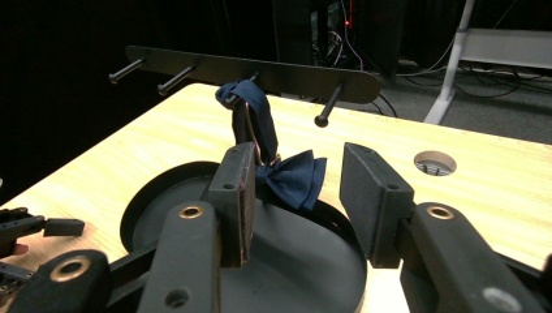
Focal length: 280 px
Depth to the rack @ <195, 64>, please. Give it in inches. roughly 9.6 in
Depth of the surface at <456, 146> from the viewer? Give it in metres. roughly 0.380 m
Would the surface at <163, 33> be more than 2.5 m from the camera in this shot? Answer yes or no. no
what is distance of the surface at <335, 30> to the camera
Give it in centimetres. roughly 181.4 cm
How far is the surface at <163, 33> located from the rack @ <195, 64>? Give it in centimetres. roughly 106.8 cm
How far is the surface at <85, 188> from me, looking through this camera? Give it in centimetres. roughly 44.1 cm
